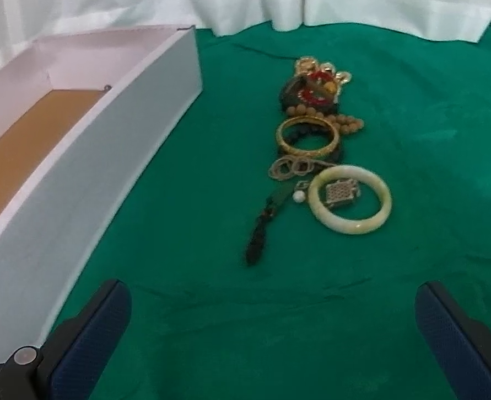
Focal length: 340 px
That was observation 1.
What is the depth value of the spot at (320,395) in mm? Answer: 192
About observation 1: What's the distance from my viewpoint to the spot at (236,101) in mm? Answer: 423
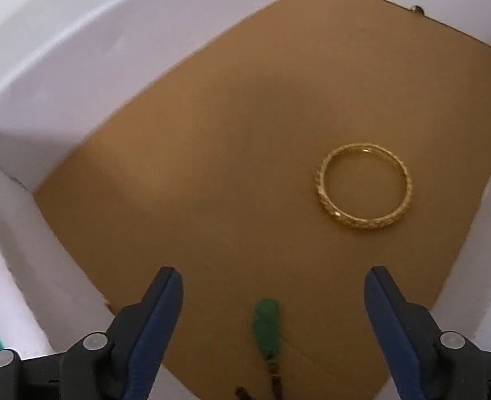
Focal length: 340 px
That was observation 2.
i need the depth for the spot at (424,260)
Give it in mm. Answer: 172
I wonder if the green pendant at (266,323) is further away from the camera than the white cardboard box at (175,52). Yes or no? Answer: No
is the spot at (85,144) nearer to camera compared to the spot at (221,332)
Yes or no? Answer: No
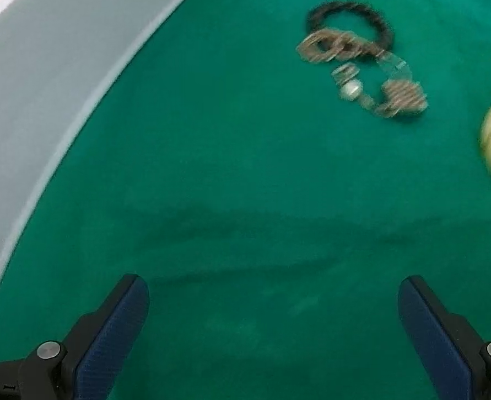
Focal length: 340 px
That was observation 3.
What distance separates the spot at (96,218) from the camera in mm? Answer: 175
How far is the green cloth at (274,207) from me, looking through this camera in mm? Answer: 180
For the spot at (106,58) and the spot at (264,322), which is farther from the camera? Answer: spot at (106,58)
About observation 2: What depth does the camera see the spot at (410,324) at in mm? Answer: 75
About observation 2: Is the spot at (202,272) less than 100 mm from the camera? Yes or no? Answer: No
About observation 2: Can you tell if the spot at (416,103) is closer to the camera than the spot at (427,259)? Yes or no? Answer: No
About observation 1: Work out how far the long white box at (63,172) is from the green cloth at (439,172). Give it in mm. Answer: 356
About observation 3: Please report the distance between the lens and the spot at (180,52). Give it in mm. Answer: 226
